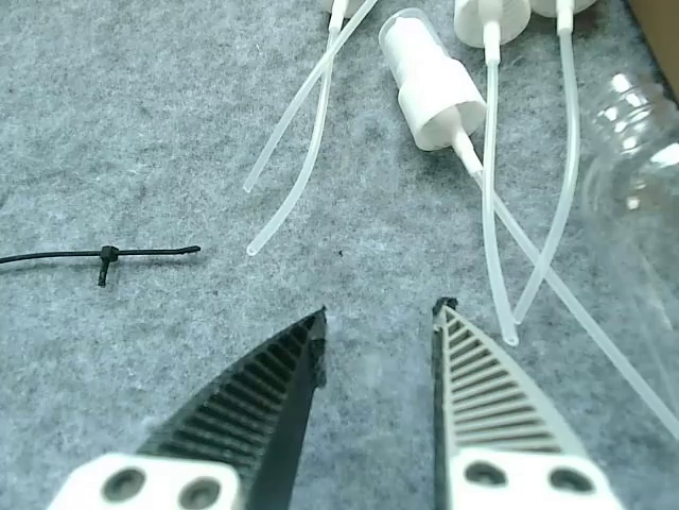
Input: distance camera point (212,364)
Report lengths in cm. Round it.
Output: about 15 centimeters
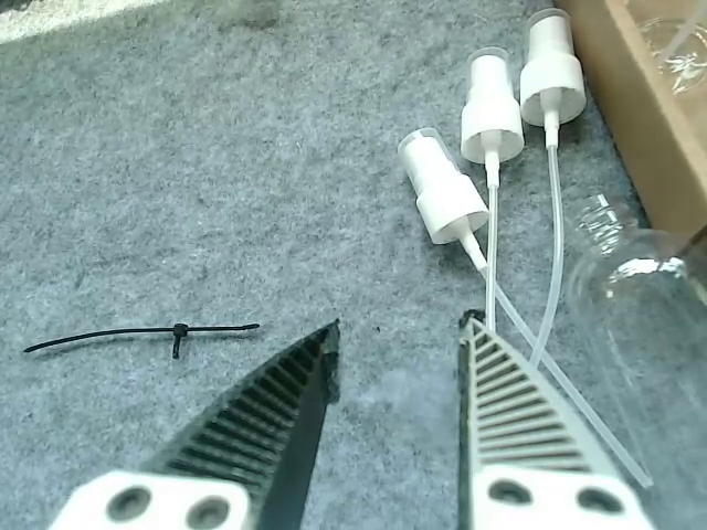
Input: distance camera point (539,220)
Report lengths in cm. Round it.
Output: about 19 centimeters
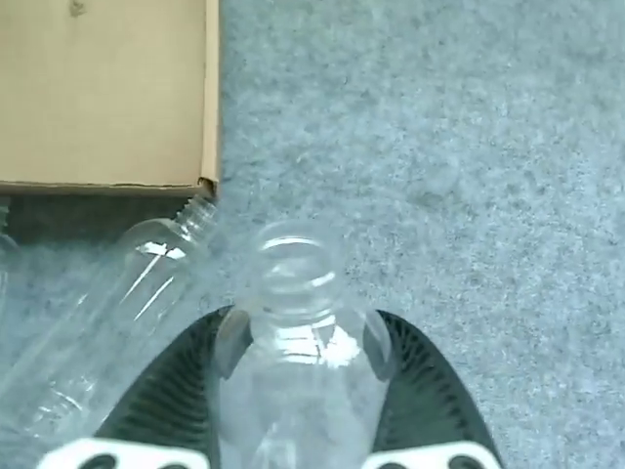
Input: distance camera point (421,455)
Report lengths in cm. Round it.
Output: about 7 centimeters
